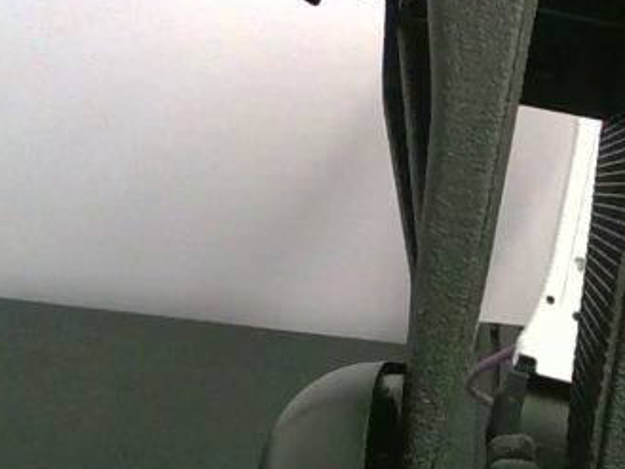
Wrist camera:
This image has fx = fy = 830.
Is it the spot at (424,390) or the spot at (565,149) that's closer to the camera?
The spot at (424,390).
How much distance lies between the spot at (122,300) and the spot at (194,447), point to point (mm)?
Around 253 millimeters.
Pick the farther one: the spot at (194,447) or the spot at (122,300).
The spot at (122,300).
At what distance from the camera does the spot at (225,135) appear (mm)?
Around 787 millimeters.
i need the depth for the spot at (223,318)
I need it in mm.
Around 856 millimeters.
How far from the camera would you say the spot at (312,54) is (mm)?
Around 743 millimeters.
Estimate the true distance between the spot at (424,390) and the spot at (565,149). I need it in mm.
Around 674 millimeters.
